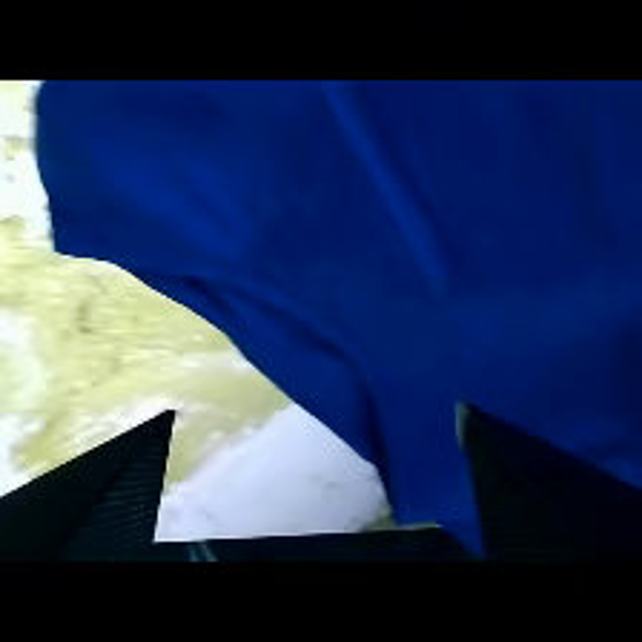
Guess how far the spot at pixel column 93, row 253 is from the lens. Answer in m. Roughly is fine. Its depth is about 0.25 metres.
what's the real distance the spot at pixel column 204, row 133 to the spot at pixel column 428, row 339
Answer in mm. Best guess: 127 millimetres.
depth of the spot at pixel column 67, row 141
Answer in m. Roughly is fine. I'd say 0.23 metres.
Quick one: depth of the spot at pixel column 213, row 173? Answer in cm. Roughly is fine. Depth: 25 centimetres.
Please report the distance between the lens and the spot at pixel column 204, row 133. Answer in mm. Approximately 241 millimetres.
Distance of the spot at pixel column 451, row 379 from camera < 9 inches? No.
